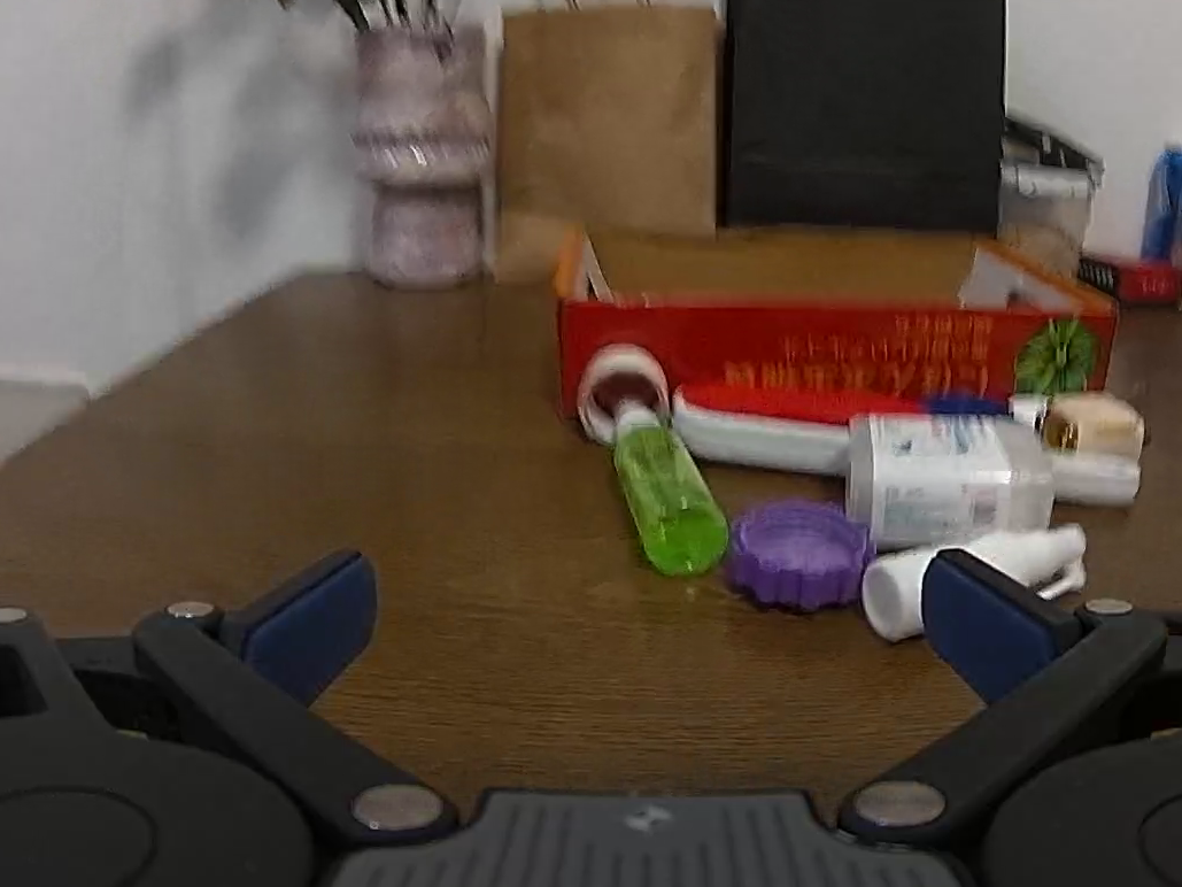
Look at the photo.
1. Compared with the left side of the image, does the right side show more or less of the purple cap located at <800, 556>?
More.
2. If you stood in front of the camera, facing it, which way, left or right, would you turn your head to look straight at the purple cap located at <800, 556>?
Left.
